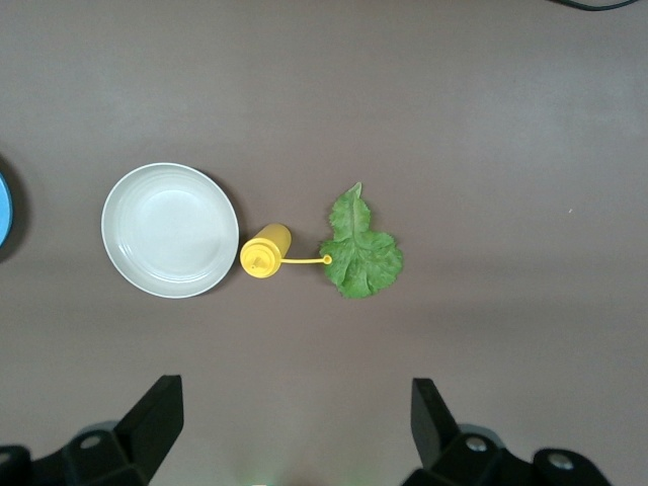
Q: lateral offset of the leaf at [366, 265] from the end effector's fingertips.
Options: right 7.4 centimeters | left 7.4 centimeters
right 7.4 centimeters
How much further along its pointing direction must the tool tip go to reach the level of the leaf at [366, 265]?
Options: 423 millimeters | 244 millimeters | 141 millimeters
423 millimeters
